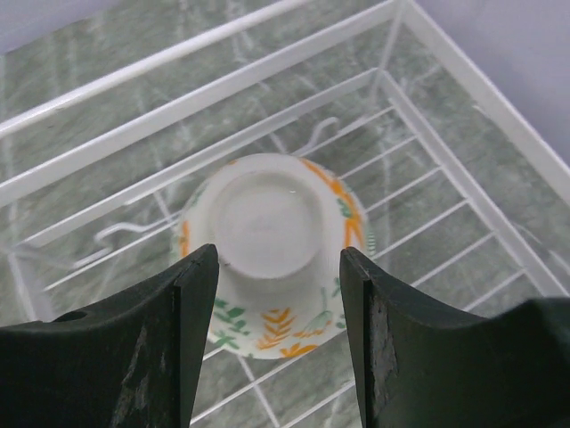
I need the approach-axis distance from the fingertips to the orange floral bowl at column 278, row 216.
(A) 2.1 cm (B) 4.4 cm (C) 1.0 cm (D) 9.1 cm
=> (A)
